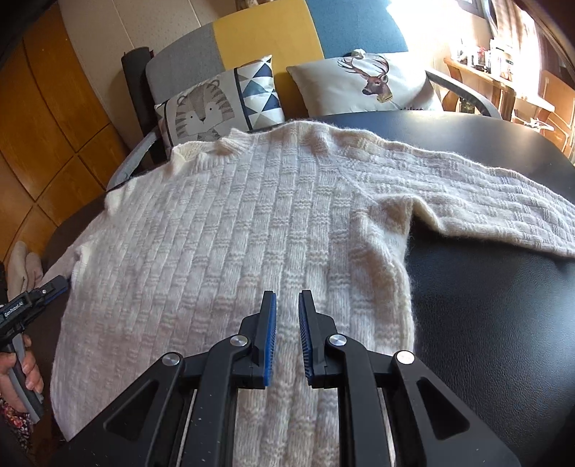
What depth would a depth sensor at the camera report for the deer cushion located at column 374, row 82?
21.9 in.
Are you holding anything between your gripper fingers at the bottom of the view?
No, nothing can be seen held between my gripper fingers.
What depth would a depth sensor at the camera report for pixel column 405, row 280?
4.9 in.
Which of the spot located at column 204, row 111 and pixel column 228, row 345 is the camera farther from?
The spot located at column 204, row 111.
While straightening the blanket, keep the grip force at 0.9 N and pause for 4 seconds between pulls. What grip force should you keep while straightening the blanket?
0.9 N
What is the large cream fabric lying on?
A dark padded surface
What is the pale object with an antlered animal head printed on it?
It is a cushion.
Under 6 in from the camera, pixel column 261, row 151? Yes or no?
No.
